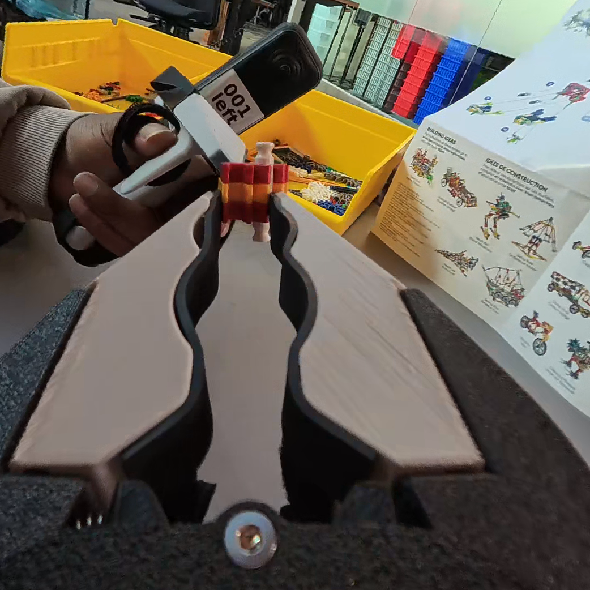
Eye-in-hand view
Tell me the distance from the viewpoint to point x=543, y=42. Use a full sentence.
Point x=543, y=42 lies at roughly 0.505 metres from the camera.
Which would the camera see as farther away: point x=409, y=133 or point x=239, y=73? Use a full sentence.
Of point x=409, y=133 and point x=239, y=73, the more distant from the viewpoint is point x=409, y=133.
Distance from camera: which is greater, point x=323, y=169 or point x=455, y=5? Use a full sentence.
Measured from the camera, the farther of point x=323, y=169 and point x=455, y=5 is point x=455, y=5.
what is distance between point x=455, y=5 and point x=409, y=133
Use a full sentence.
Point x=409, y=133 lies at a distance from point x=455, y=5 of about 4.648 metres.
